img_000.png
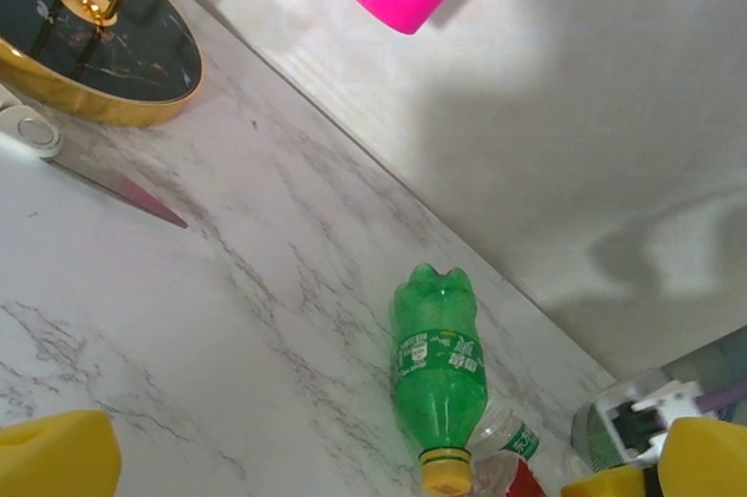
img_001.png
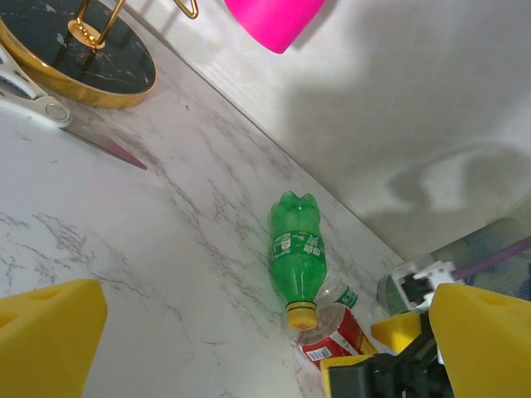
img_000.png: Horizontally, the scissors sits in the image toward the left.
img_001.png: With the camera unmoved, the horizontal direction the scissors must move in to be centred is right.
